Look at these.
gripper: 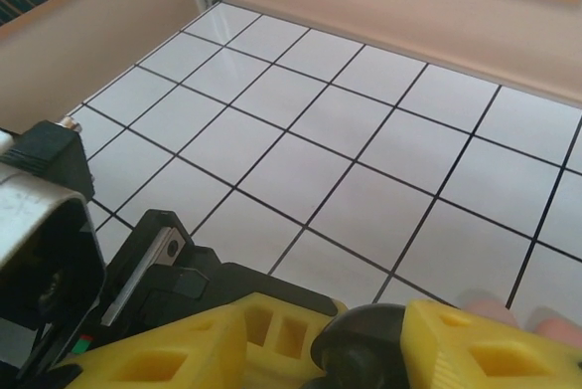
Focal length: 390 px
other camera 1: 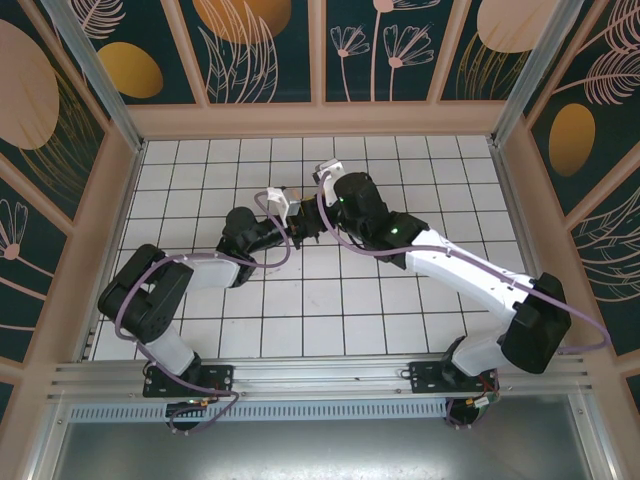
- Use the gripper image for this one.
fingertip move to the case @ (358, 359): 0.3 inches right, 0.3 inches down, 0.1 inches back.
